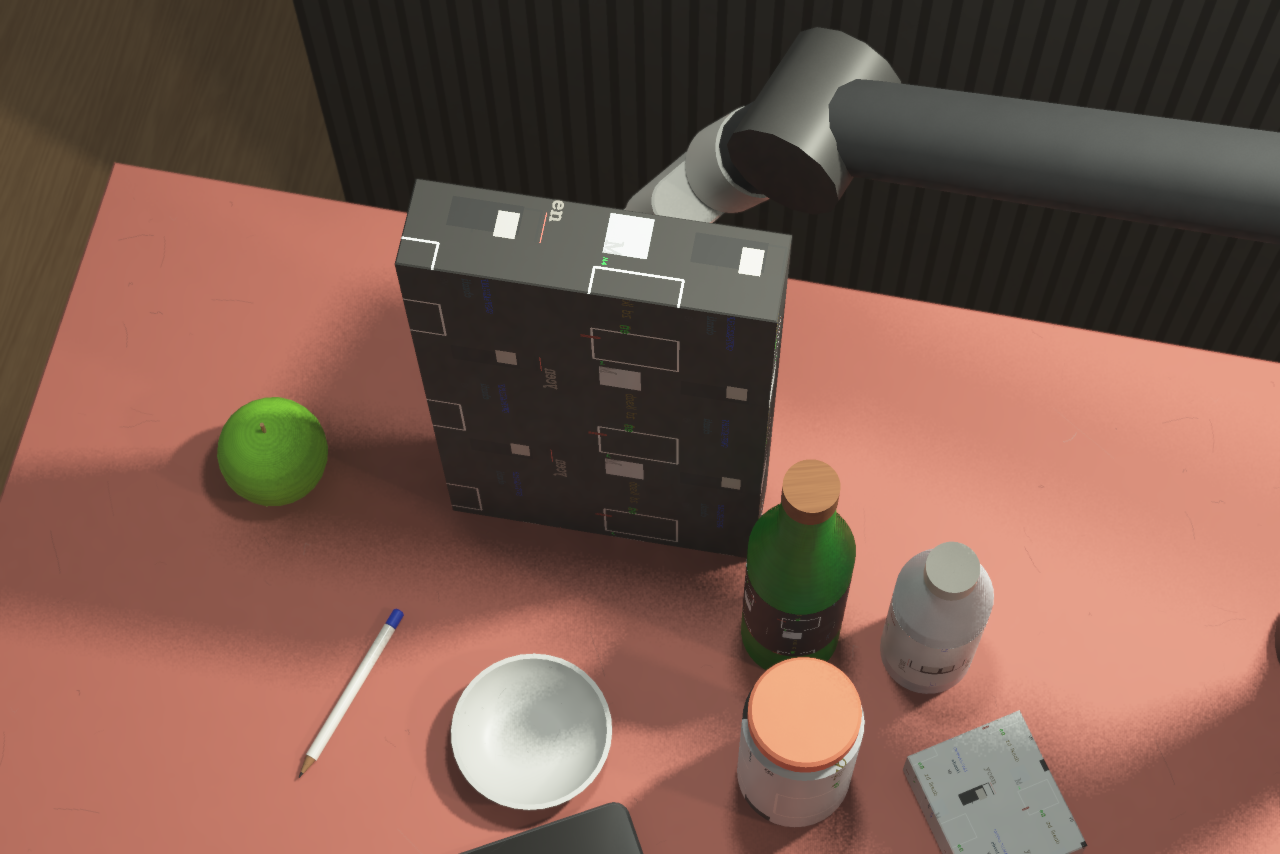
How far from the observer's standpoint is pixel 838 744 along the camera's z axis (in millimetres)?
1222

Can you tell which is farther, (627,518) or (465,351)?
(627,518)

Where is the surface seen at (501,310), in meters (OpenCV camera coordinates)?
(-0.070, -0.059, 1.144)

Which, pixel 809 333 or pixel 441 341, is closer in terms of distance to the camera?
pixel 441 341

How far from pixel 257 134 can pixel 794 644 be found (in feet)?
4.694

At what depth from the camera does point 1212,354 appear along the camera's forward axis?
145.6 centimetres

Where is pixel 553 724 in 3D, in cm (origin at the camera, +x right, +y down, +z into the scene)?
(-5.2, 17.8, 135.8)

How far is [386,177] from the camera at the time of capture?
7.135ft

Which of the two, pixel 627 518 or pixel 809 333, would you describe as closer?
pixel 627 518

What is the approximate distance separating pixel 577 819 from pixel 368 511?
23.9 cm

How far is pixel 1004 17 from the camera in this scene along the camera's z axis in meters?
1.741

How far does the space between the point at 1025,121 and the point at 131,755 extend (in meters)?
0.660

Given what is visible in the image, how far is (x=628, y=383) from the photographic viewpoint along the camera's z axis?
47.16 inches

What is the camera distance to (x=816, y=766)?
4.000ft

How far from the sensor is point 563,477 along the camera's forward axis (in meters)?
1.335

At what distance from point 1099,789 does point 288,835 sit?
18.87 inches

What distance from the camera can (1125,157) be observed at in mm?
1031
